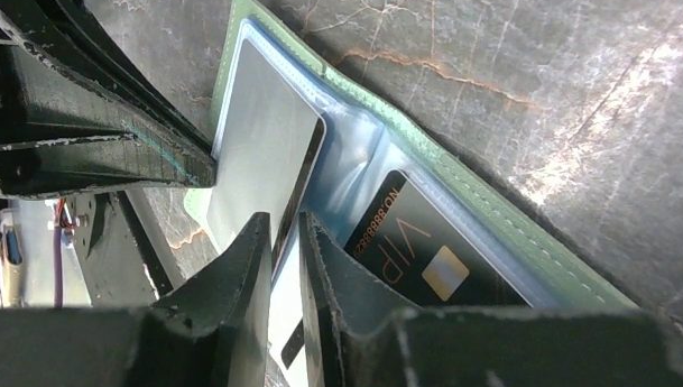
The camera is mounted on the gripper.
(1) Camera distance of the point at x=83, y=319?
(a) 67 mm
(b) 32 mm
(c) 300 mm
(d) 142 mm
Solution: (b) 32 mm
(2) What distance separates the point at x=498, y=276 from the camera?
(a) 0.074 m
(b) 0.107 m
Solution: (b) 0.107 m
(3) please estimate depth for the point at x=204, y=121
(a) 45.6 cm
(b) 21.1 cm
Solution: (b) 21.1 cm
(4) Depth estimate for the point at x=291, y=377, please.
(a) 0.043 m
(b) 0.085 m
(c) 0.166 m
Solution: (c) 0.166 m
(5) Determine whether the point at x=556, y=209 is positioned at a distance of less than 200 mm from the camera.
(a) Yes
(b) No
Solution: (a) Yes
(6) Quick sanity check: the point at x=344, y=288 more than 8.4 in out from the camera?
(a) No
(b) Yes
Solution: (a) No
